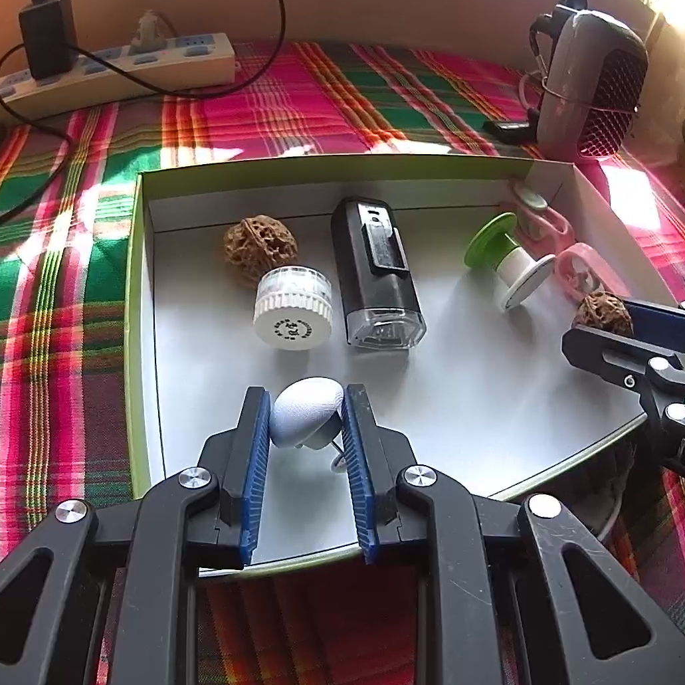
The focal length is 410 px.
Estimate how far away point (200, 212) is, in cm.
17.7
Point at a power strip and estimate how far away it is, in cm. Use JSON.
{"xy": [198, 60], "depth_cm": 27.0}
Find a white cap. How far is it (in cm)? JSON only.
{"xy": [294, 296], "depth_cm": 13.2}
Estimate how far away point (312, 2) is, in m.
0.36
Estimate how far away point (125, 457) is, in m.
0.12
